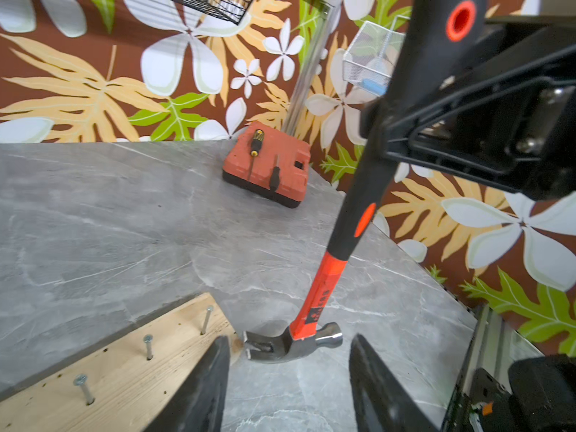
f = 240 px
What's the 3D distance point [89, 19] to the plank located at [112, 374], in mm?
Straight line: 501mm.
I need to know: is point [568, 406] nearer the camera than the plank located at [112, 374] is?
No.
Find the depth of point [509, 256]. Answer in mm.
Its depth is about 522mm.
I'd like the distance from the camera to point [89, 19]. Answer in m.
Roughly 0.397m.
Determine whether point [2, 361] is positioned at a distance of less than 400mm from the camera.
Yes.
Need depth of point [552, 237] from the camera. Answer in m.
0.469m from the camera.
